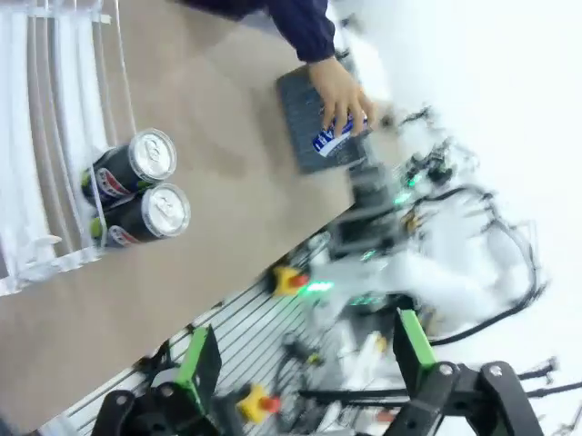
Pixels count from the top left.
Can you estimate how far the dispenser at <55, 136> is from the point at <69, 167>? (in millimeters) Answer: I'd say 46 millimeters.
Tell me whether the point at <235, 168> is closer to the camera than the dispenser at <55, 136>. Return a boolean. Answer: False
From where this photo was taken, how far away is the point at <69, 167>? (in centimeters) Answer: Somewhere near 35.2 centimeters.
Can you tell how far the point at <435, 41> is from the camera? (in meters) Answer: The depth is 3.236 meters.
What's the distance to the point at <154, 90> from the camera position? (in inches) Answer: Roughly 19.3 inches from the viewpoint.
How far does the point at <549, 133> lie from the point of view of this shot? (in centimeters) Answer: It's 284.8 centimeters away.
